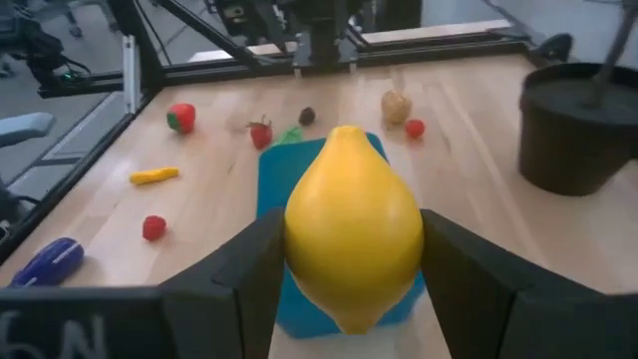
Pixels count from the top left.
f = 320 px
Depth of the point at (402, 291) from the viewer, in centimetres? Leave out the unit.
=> 9.4
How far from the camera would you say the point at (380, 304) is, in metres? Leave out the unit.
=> 0.093
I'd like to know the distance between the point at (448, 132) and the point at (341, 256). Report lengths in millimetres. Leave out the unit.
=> 410
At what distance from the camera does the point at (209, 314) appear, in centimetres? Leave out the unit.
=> 4.9
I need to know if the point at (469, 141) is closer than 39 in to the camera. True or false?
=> true
